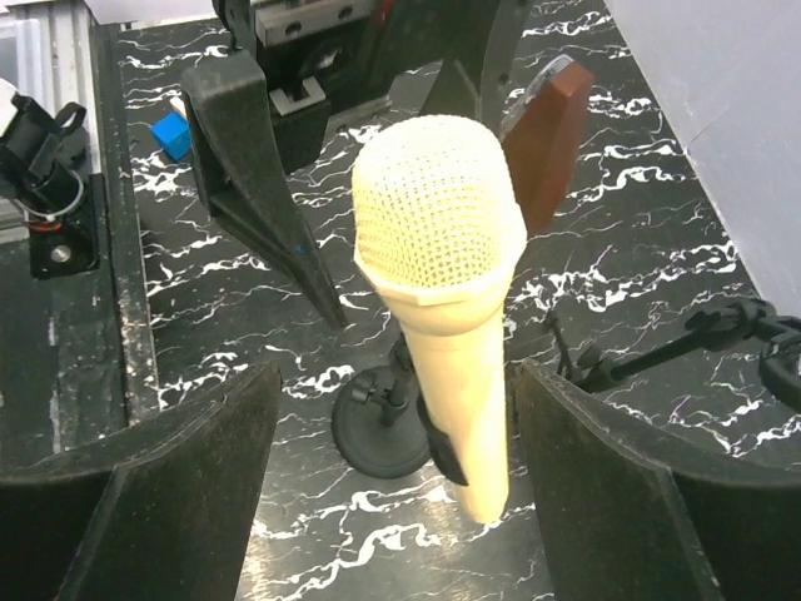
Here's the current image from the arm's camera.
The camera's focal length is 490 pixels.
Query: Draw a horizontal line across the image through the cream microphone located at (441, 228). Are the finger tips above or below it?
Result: The finger tips appear below the cream microphone located at (441, 228) in the image.
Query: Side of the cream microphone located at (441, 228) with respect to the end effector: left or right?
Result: To center on the cream microphone located at (441, 228), the arm must translate right.
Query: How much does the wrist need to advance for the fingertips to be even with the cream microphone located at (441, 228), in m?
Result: The fingertips would draw even with the cream microphone located at (441, 228) after a forward move of 0.012 m.
